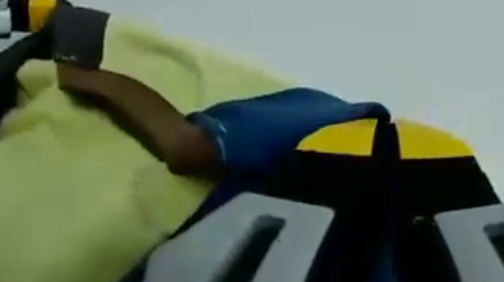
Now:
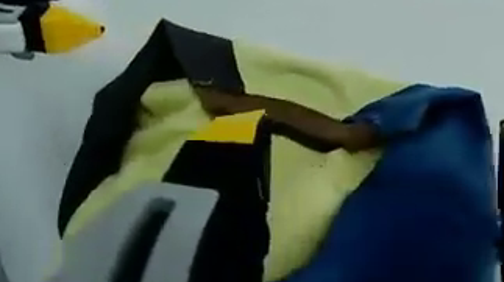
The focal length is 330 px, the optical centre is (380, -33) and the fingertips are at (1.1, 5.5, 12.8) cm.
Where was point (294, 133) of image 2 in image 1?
[133, 128]
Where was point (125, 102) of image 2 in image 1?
[2, 78]
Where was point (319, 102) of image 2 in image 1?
[175, 89]
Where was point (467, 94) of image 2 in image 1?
[360, 105]
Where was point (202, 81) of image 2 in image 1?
[64, 56]
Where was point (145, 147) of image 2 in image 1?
[13, 127]
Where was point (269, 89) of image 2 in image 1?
[131, 68]
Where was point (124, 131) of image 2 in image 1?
out of view
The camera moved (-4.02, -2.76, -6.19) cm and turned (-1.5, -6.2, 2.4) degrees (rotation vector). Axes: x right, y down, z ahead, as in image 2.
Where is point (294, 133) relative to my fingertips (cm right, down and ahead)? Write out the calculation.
Match in image 1: (133, 128)
Lens distortion: too large to triangulate
Estimated depth: about 18.3 cm
Right of the camera: about -5.4 cm
Down from the camera: about 10.4 cm
Offset = (right, down, depth) - fingertips = (-5.4, 10.4, 18.3) - (1.1, 5.5, 12.8) = (-6.5, 4.9, 5.5) cm
Is that point where the fingertips would close? no
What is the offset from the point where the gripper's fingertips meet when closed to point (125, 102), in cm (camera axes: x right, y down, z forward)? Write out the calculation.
Match in image 1: (2, 78)
Lens distortion: too large to triangulate
Estimated depth: about 19.9 cm
Right of the camera: about -21.5 cm
Down from the camera: about 11.4 cm
Offset = (right, down, depth) - fingertips = (-21.5, 11.4, 19.9) - (1.1, 5.5, 12.8) = (-22.6, 5.9, 7.1) cm
Is that point where the fingertips would close? no
